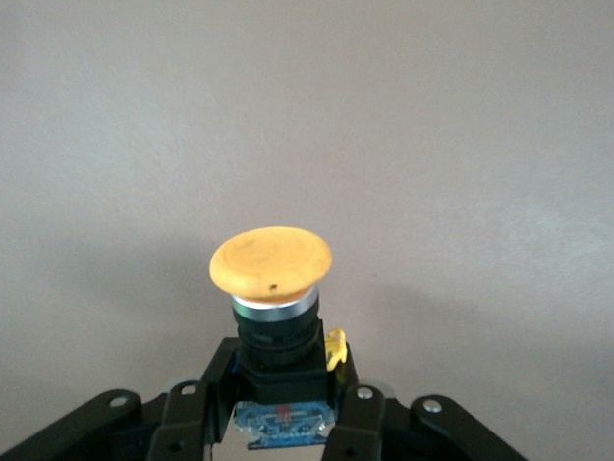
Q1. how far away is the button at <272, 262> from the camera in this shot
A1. Somewhere near 11.2 centimetres.

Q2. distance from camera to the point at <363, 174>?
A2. I'd say 24.5 centimetres.

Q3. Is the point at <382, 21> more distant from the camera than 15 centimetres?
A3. yes

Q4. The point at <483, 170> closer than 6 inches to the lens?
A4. no

